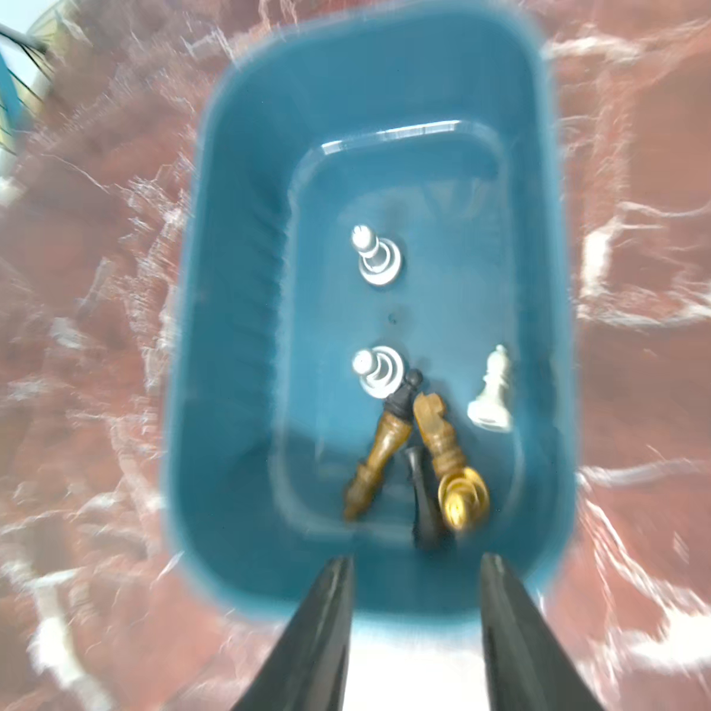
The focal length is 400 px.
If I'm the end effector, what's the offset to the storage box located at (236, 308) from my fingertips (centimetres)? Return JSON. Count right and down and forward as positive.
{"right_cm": -9.4, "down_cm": -1.3, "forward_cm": 13.3}

